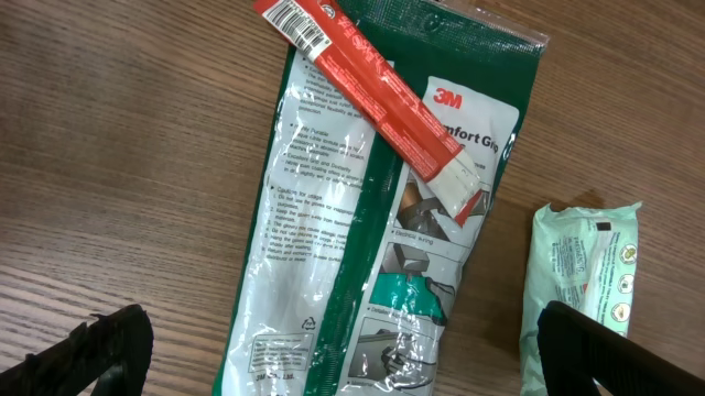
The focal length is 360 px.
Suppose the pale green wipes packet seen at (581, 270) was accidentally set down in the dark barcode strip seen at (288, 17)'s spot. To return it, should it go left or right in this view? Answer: Right
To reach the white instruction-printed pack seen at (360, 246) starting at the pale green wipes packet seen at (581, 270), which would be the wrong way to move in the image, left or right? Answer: Right
